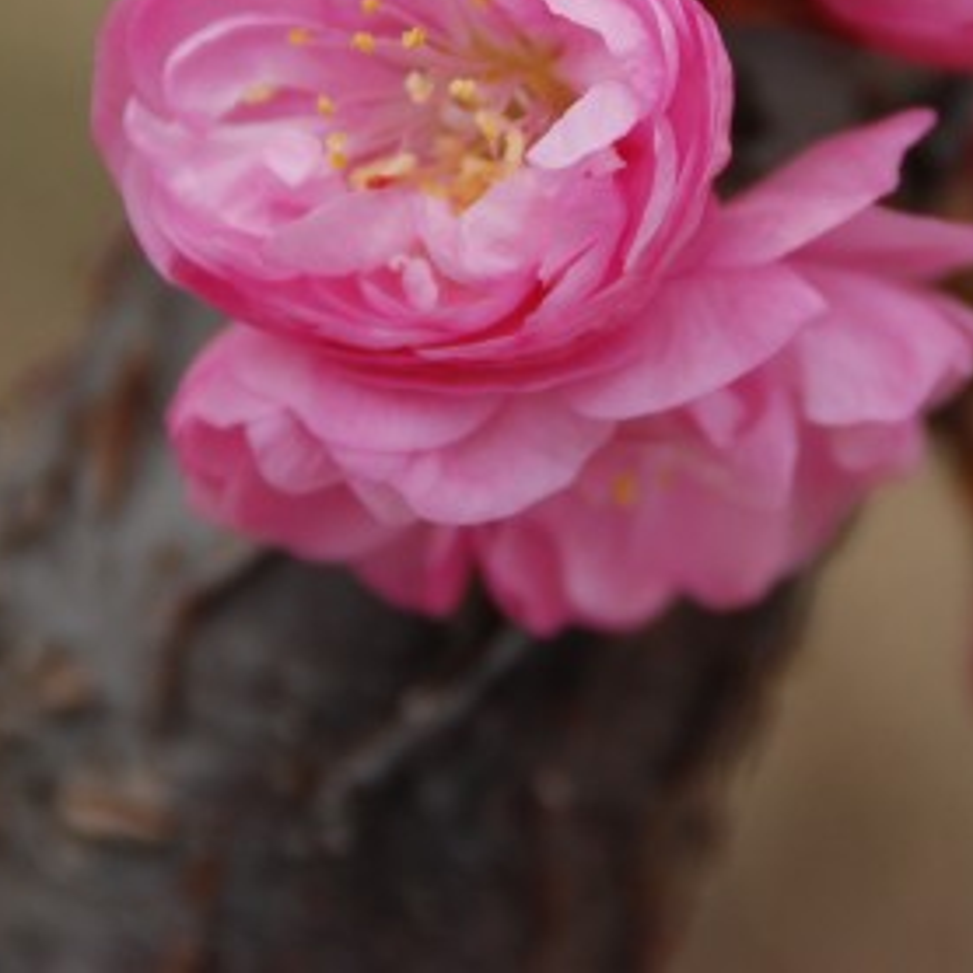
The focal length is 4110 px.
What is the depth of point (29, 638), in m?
0.182
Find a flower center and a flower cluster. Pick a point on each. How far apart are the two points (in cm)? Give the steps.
Flower center: at (425, 96), depth ~ 15.7 cm
Flower cluster: at (575, 68), depth ~ 15.4 cm
Difference in the image plane ~ 0.6 cm
Depth difference = 15.7 - 15.4 = 0.3 cm
Straight-line distance = sqrt(difference in the image plane**2 + depth difference**2) = sqrt(0.6**2 + 0.3**2) = 0.7 cm
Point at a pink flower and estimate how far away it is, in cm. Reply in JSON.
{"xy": [628, 435], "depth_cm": 14.7}
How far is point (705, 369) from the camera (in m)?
0.141
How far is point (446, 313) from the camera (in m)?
0.141
